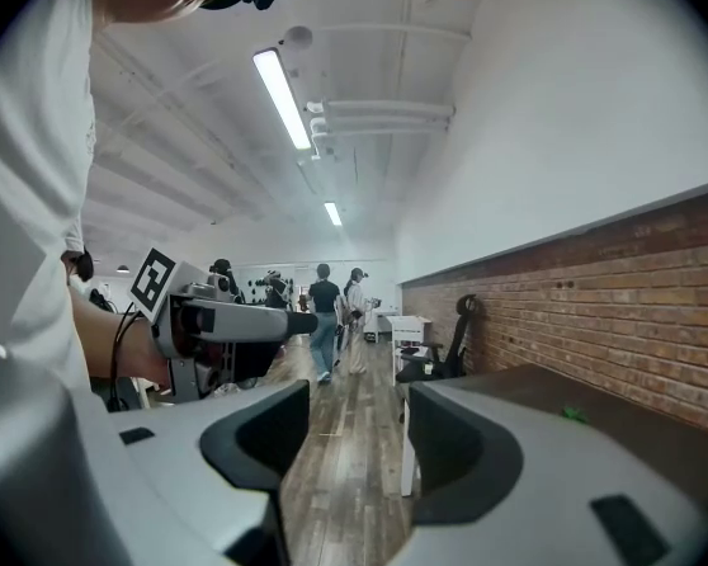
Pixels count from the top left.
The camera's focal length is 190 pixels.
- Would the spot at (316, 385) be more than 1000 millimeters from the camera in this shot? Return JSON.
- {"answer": true}
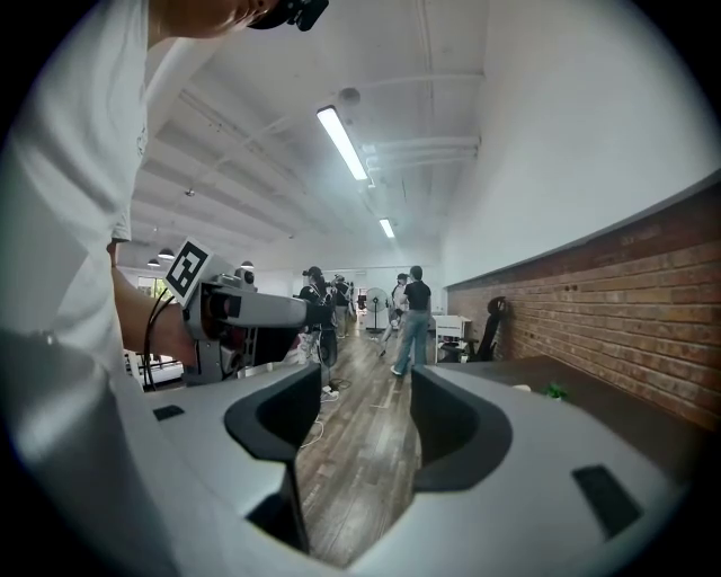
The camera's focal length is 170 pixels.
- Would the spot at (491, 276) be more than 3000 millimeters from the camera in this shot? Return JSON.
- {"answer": false}
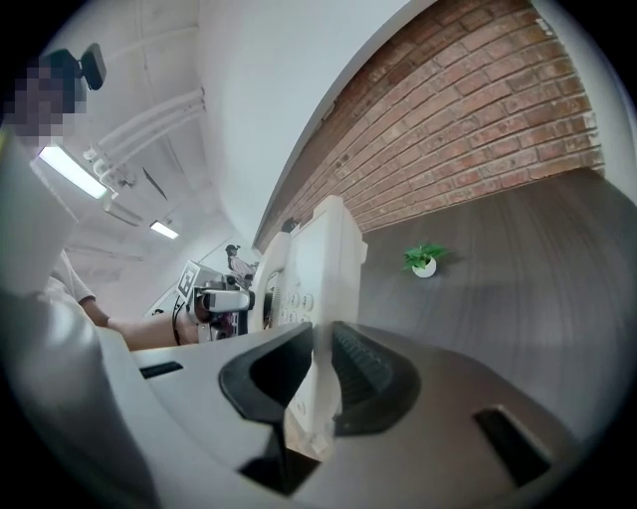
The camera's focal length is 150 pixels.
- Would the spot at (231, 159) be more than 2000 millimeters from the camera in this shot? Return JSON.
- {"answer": false}
